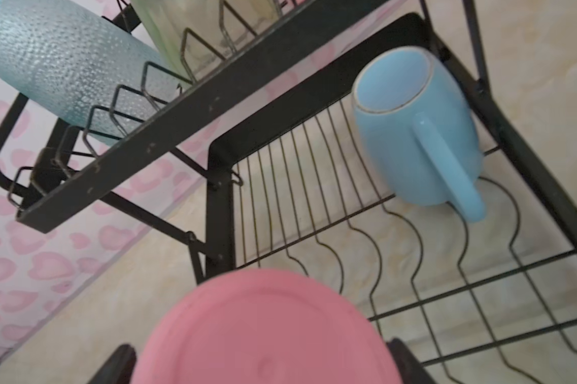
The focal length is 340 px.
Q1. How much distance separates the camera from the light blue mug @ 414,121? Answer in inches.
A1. 9.0

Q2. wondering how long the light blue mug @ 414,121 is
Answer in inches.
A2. 4.8

